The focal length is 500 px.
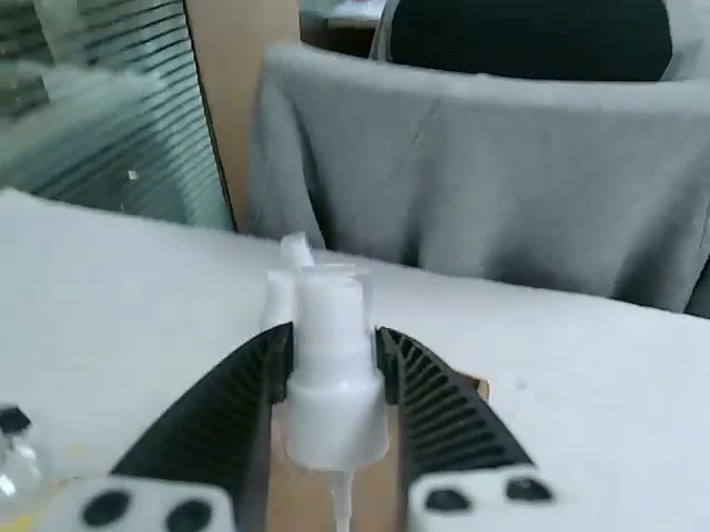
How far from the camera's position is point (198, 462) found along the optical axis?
0.080 m

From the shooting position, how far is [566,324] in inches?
17.88

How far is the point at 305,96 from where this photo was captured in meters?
0.475

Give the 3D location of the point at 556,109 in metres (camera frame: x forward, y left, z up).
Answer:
(0.420, -0.160, 0.132)

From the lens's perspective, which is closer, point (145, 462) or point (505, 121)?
point (145, 462)

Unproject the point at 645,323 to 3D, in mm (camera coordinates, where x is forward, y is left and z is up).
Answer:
(460, -256, -52)

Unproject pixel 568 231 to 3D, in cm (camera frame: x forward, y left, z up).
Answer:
(47.3, -19.2, 3.3)

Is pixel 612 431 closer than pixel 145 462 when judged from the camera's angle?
No

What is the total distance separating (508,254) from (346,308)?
16.43 inches

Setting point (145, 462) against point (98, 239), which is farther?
point (98, 239)

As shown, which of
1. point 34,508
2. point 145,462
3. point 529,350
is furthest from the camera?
point 529,350

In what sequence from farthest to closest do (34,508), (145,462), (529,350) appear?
(529,350), (34,508), (145,462)

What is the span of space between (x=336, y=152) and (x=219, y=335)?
0.209 meters

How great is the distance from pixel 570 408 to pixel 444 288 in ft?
0.509

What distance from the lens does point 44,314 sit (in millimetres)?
443

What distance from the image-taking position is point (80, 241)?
1.714ft

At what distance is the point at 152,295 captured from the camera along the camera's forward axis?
0.463m

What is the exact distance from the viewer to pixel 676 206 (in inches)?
17.75

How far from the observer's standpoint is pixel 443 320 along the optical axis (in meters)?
0.449

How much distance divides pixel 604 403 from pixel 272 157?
1.249 feet

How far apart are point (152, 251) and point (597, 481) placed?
44.2cm

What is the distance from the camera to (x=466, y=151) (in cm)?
45.1
